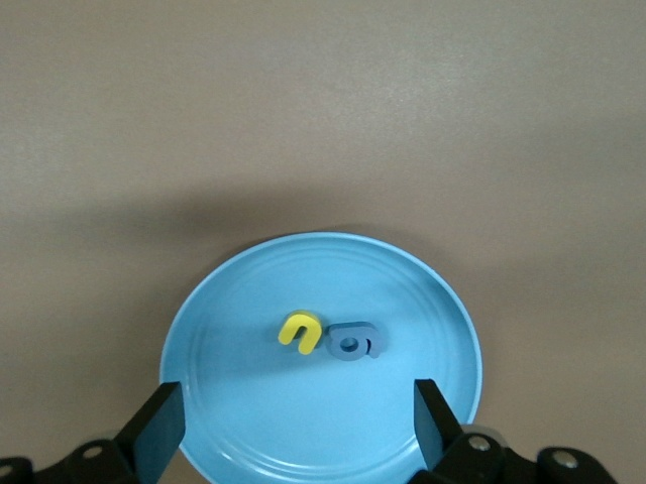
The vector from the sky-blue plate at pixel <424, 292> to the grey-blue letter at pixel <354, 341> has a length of 5.4 centimeters.
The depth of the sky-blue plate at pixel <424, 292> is 24.2 centimeters.
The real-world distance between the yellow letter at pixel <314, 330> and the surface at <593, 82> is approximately 22.1 centimeters.
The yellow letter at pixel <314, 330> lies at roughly 24.4 centimeters from the camera.
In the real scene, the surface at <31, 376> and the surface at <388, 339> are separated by 23.8 centimeters, point to point.
